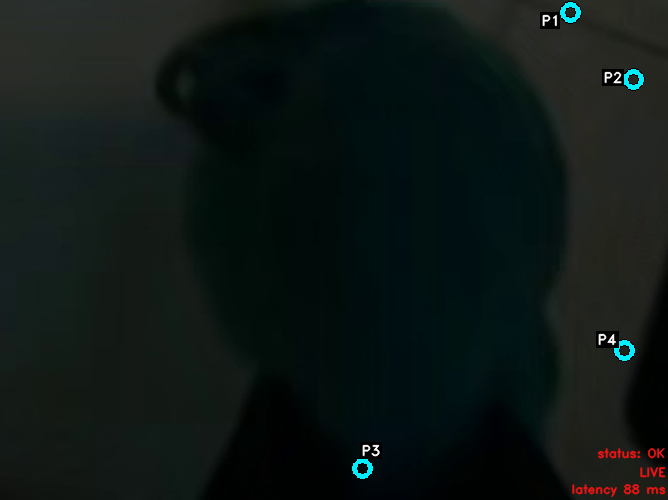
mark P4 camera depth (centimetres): 73.6
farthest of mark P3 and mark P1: mark P1
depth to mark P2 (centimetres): 81.4
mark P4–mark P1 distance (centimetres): 29.9
